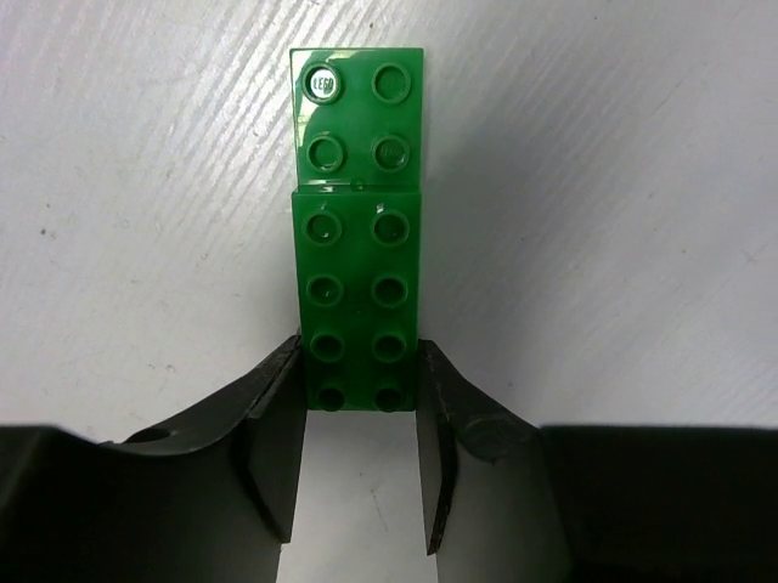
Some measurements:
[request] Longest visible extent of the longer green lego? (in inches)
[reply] 3.7 inches
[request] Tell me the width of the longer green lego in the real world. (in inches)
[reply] 1.2 inches
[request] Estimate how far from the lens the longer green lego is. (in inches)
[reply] 4.6 inches
